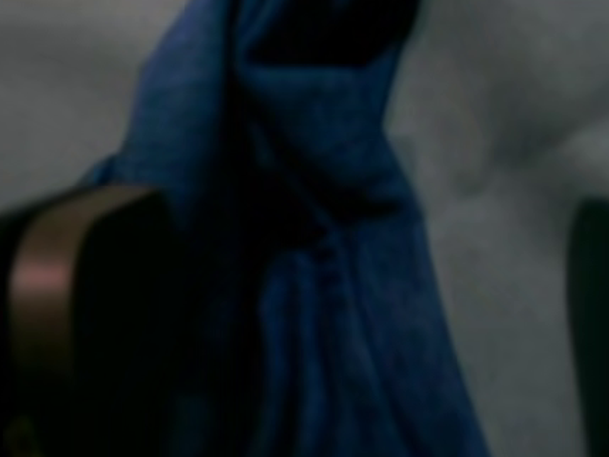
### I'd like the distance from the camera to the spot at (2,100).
23.6cm, roughly.

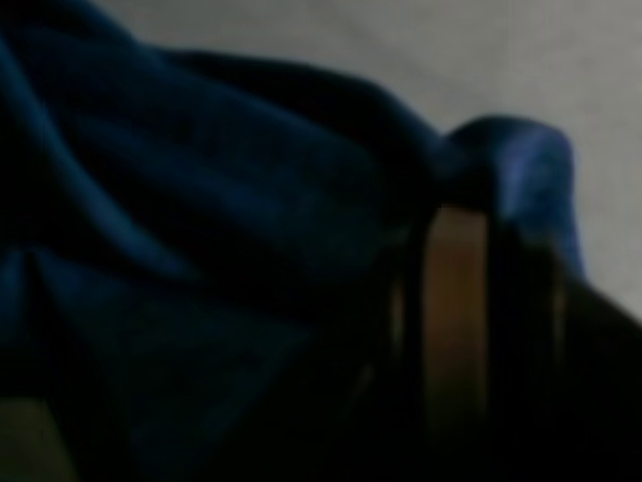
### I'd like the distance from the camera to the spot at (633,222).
17.5cm, roughly.

